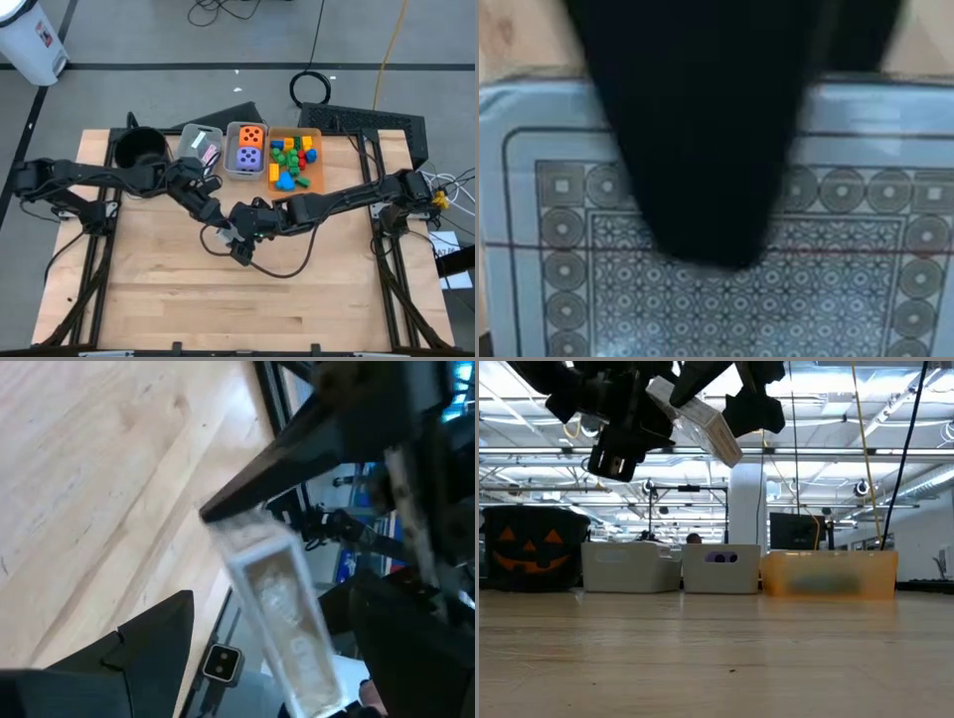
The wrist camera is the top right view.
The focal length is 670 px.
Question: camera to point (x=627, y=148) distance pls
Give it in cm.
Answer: 6.5 cm

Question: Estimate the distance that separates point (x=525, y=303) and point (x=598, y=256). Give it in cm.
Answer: 1.1 cm

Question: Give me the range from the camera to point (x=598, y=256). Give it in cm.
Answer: 8.0 cm

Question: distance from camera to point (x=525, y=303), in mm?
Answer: 82 mm

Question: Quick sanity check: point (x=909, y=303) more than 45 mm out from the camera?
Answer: Yes

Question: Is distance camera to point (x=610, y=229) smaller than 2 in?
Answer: No

